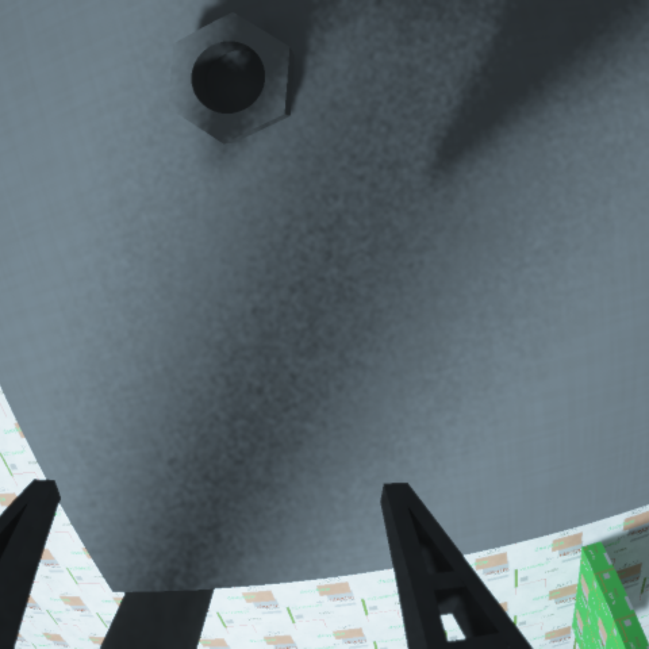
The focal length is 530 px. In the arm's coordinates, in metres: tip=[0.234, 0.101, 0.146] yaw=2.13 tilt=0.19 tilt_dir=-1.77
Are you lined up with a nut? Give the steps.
Nut: pixel (199, 64)
Spot straight below the gripper: (267, 345)
Error right in the image: about -0.017 m
Error up in the image: about 0.088 m
Image right, in the arm's axes = (cos(yaw), sin(yaw)) = (cos(2.13), sin(2.13)) = (-0.531, 0.848)
Image up, in the arm's axes = (-sin(yaw), cos(yaw)) = (-0.848, -0.531)
Move = error right * image right + error up * image up = -0.017 * (-0.531, 0.848) + 0.088 * (-0.848, -0.531) = (-0.066, -0.061) m
Goal = tip + move = (0.234, 0.101) + (-0.066, -0.061) = (0.168, 0.040) m
Distance to move = sqrt((-0.066)^2 + (-0.061)^2) = 0.090 m
Lined up (within 0.02 m)? 0.090 >= 0.02, so no
